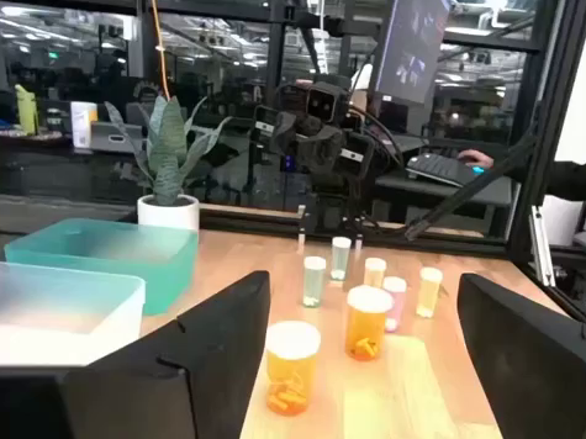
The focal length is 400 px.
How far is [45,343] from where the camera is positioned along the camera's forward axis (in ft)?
1.40

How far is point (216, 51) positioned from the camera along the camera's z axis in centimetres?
287.8

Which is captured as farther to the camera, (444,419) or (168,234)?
(168,234)

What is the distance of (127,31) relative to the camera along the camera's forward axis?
2986 millimetres

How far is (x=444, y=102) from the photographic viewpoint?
2765 mm

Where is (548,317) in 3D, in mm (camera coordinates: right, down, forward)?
(49, 19, 72)

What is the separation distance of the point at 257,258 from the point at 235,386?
0.62 meters

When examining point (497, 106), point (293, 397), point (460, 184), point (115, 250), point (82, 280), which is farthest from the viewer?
point (497, 106)

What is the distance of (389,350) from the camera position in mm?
453

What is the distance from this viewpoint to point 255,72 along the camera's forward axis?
2.86 metres

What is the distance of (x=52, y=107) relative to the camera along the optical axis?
2.80 metres

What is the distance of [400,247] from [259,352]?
752mm

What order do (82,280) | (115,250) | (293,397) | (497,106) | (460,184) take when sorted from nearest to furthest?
(293,397) < (82,280) < (115,250) < (460,184) < (497,106)

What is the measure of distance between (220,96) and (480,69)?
1.85 meters

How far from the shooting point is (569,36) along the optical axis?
658 millimetres

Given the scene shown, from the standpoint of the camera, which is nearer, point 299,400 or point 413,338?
point 299,400

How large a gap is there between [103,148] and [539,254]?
8.059ft

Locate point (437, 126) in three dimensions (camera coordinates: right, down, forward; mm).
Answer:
(1049, -676, 2817)

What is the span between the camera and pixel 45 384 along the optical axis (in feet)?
0.12

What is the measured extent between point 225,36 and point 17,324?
2.77 meters

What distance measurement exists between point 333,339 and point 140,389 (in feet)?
1.44

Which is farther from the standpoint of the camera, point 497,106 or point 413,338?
point 497,106

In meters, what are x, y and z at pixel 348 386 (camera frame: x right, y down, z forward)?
(0.055, 0.166, 0.390)
